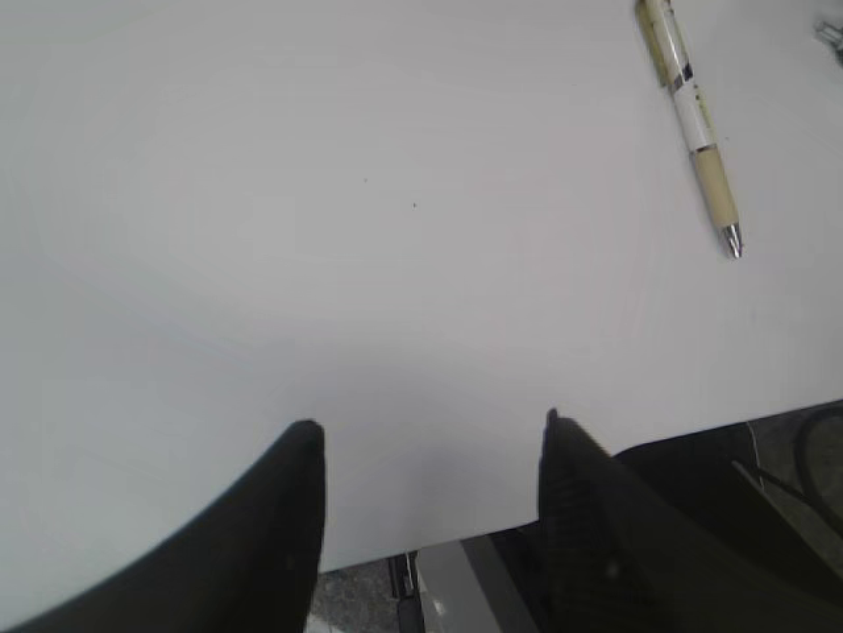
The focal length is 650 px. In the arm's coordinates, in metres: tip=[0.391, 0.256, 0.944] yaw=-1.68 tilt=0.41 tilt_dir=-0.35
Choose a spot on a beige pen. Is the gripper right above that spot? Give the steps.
Beige pen: pixel (693, 111)
Where the gripper would land: (388, 374)
Offset right in the image ≈ 0.143 m
Offset up in the image ≈ 0.124 m
Image right, in the arm's axes = (cos(yaw), sin(yaw)) = (cos(-1.68), sin(-1.68)) = (-0.109, -0.994)
Image up, in the arm's axes = (-sin(yaw), cos(yaw)) = (0.994, -0.109)
Move = offset right * image right + offset up * image up = 0.143 * (-0.109, -0.994) + 0.124 * (0.994, -0.109) = (0.108, -0.156) m
Goal = tip + move = (0.391, 0.256) + (0.108, -0.156) = (0.499, 0.100) m
Length of the move = sqrt(0.108^2 + (-0.156)^2) = 0.190 m
Lined up (within 0.02 m)? 0.190 >= 0.02, so no
